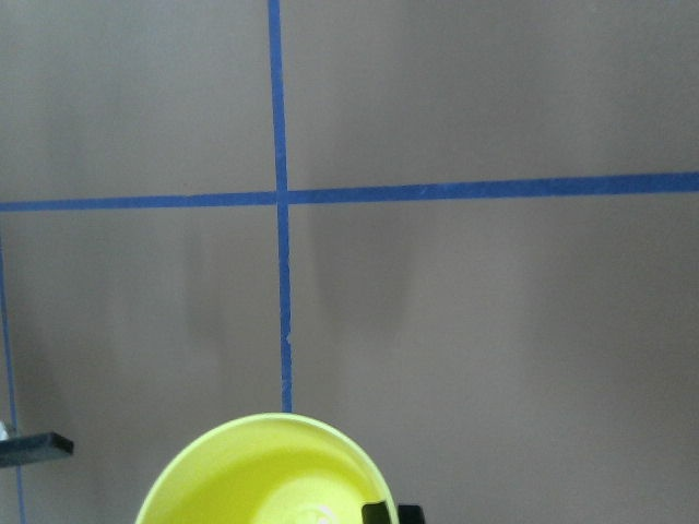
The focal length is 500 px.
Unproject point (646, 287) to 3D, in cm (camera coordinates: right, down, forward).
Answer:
(15.5, 1.4, 26.2)

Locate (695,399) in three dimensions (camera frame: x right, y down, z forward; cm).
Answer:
(17.7, 7.1, 25.7)

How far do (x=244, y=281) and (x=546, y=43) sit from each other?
0.859 ft

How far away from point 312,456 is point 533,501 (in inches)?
7.12

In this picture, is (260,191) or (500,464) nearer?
(500,464)

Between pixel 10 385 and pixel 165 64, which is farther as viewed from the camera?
pixel 10 385

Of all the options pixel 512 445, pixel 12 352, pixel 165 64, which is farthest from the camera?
pixel 12 352

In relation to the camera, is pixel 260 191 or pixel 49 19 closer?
pixel 260 191

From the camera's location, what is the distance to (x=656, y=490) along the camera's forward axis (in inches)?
10.60

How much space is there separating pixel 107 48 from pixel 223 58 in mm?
137

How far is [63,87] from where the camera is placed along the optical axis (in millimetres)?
479

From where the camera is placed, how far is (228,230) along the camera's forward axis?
39.6cm

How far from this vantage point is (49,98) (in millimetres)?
491

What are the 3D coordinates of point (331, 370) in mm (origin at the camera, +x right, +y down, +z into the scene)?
(-13, 80, 363)

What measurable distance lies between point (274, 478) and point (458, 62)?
0.803 feet

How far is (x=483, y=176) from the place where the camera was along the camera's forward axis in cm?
29.7

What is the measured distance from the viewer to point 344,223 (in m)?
0.346

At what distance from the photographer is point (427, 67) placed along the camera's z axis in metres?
0.307

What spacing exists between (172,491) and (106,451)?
391 millimetres

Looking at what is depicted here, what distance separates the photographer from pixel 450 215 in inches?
12.18

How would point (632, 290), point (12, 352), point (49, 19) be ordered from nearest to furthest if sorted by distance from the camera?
point (632, 290)
point (49, 19)
point (12, 352)

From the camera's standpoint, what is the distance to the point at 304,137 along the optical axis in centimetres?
35.5

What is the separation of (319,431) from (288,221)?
0.214 meters
